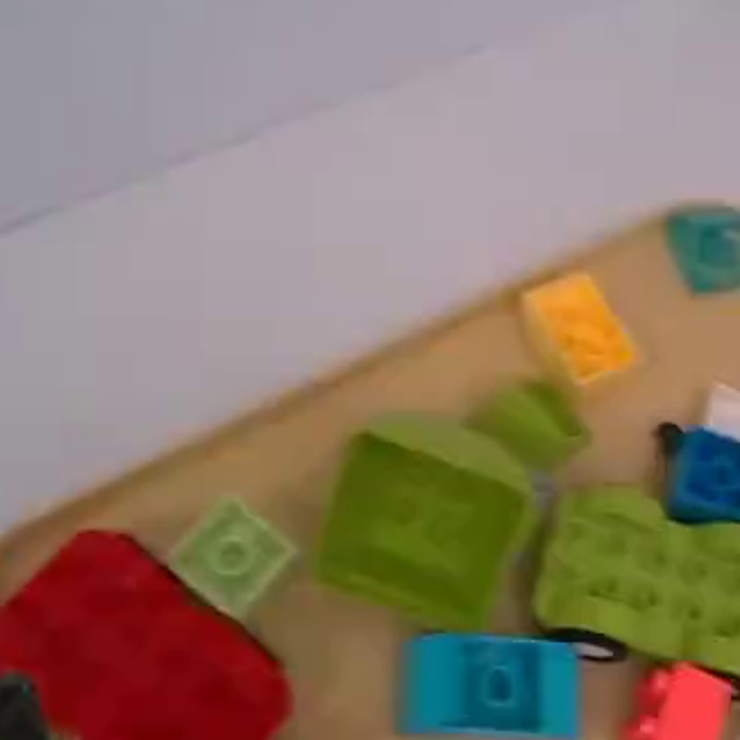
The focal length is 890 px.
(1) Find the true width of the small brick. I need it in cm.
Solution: 3.7 centimetres
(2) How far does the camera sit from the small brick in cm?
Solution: 36.8 centimetres
